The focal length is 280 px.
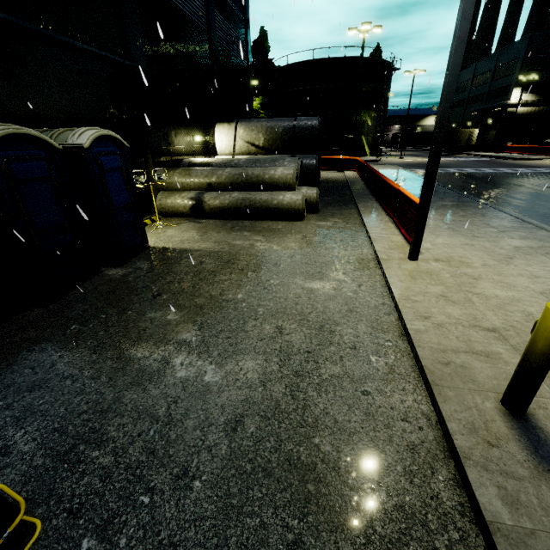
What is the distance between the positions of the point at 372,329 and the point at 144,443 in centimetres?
330

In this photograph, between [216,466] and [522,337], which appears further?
[522,337]

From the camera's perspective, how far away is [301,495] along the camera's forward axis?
2.29 meters

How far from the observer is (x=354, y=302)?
4.99m

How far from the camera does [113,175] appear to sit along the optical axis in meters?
6.48

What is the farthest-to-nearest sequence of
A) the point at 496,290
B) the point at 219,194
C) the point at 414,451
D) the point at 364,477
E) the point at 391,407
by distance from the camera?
the point at 219,194
the point at 496,290
the point at 391,407
the point at 414,451
the point at 364,477

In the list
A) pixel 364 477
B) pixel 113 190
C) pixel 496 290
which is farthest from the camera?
pixel 113 190

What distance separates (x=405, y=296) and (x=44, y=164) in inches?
272

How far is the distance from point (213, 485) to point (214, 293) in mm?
3412

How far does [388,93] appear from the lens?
136ft

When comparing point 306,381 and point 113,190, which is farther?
point 113,190

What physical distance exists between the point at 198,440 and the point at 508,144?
192 feet

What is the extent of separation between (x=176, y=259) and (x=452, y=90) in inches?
262

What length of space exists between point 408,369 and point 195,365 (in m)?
2.77

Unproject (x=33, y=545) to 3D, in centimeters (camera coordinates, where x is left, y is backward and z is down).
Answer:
(179, -204, 201)

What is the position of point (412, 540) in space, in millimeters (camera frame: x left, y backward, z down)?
(-1010, -2025, 1953)

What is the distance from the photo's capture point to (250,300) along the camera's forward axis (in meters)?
5.12

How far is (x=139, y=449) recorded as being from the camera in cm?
267

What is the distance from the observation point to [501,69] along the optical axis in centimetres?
4459

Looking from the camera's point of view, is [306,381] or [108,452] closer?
[108,452]

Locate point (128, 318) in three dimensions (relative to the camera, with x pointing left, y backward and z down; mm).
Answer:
(2493, -4680, 739)

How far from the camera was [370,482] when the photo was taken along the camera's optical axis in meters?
2.37

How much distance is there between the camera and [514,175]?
20750mm
